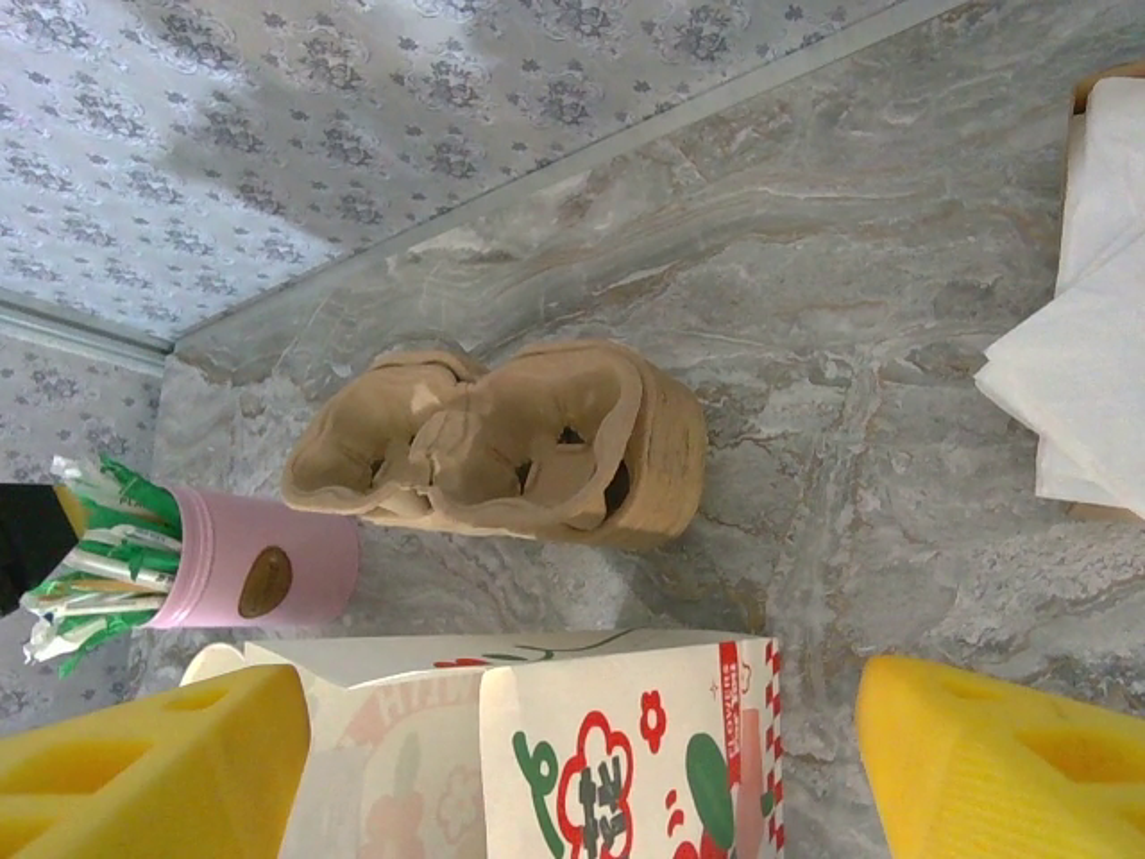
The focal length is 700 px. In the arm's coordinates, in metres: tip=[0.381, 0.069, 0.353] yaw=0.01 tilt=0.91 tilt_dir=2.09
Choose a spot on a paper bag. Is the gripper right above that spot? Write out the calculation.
Paper bag: at (630, 743)
Going straight down, the gripper lands at: (924, 661)
Offset right in the picture ≈ -0.072 m
Offset up in the picture ≈ -0.023 m
Picture right, in the arm's axes = (cos(yaw), sin(yaw)) = (cos(0.01), sin(0.01)) = (1.000, 0.010)
Picture up, in the arm's axes = (-sin(yaw), cos(yaw)) = (-0.010, 1.000)
Move = offset right × picture right + offset up × picture up = -0.072 × (1.000, 0.010) + (-0.023) × (-0.010, 1.000) = (-0.072, -0.024) m
Target = tip + move = (0.381, 0.069) + (-0.072, -0.024) = (0.309, 0.045) m
Length of the move = √((-0.072)² + (-0.024)²) = 0.076 m
Lined up (within 0.02 m)? 0.076 ≥ 0.02, so no
